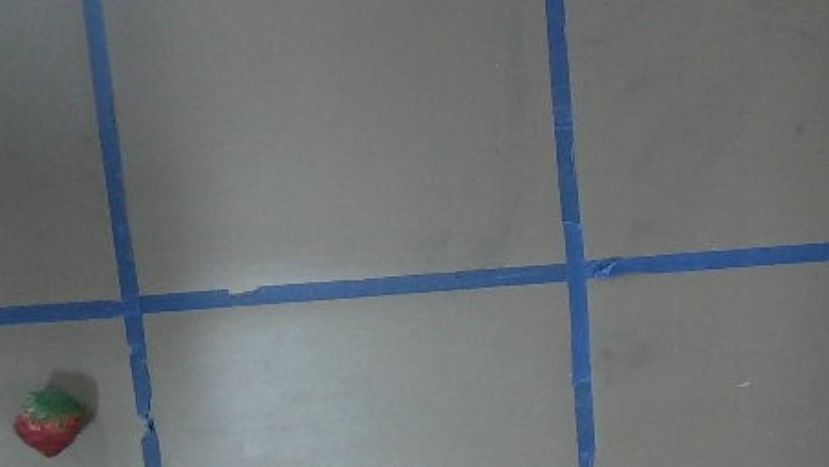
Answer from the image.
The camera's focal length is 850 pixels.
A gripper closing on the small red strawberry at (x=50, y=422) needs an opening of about 29mm.
